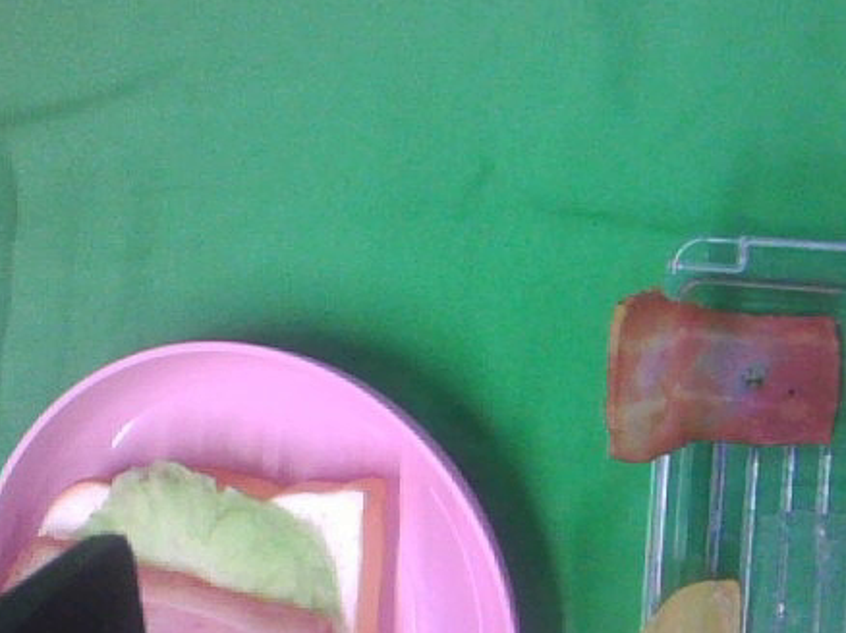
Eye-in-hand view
TCP lateral offset to the plate at (273,413):
7.7 centimetres to the left
the plate at (273,413) forward separation from the jaw tips along the gripper's pointing direction:
22.4 centimetres
